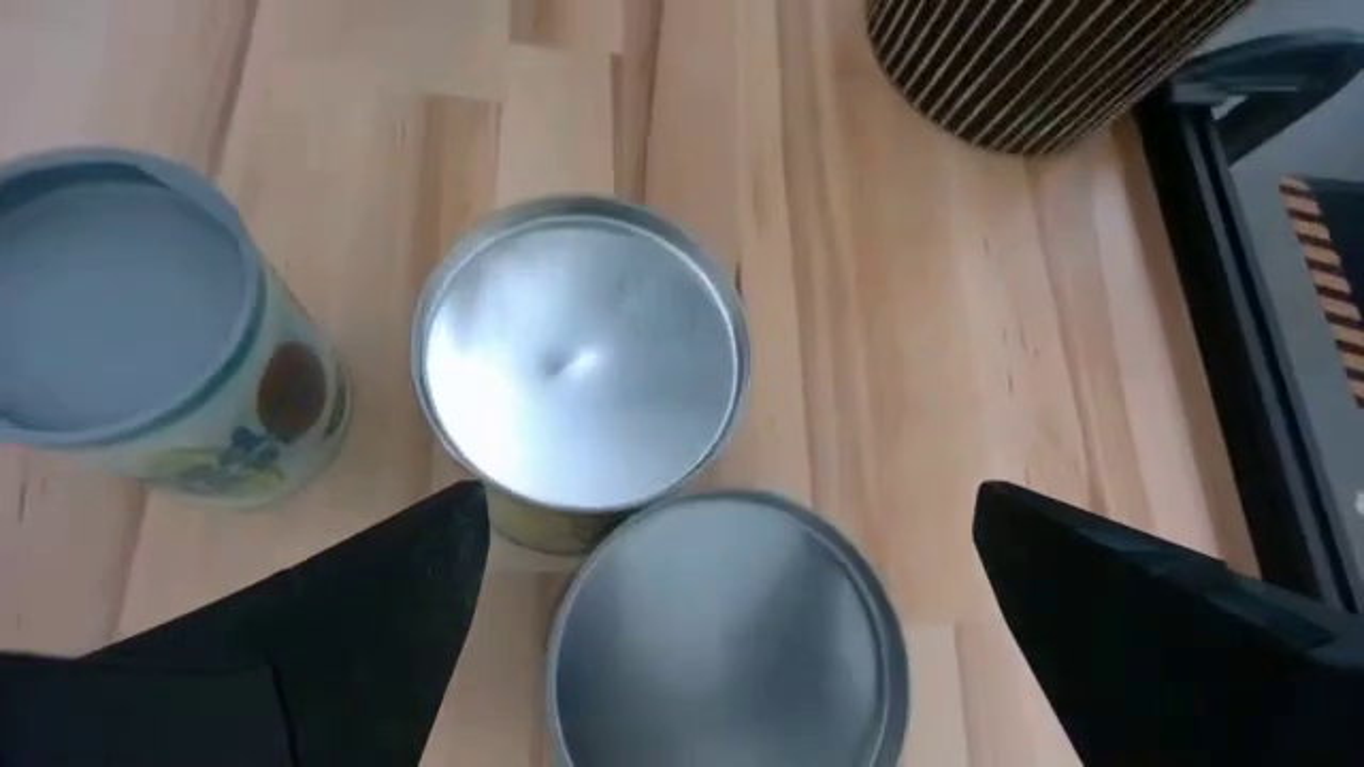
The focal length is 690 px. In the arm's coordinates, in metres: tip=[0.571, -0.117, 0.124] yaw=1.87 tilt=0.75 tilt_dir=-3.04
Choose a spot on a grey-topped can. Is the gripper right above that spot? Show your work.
Grey-topped can: at (727, 663)
Where the gripper would land: (704, 535)
Gap right in the image ≈ 0.005 m
Gap up in the image ≈ -0.024 m
Image right, in the arm's axes = (cos(yaw), sin(yaw)) = (cos(1.87), sin(1.87)) = (-0.295, 0.956)
Image up, in the arm's axes = (-sin(yaw), cos(yaw)) = (-0.956, -0.295)
Move = gap right × image right + gap up × image up = 0.005 × (-0.295, 0.956) + (-0.024) × (-0.956, -0.295) = (0.021, 0.012) m
Goal = tip + move = (0.571, -0.117) + (0.021, 0.012) = (0.592, -0.105) m
Length of the move = √(0.021² + 0.012²) = 0.024 m
Lined up (within 0.02 m)? 0.024 ≥ 0.02, so no
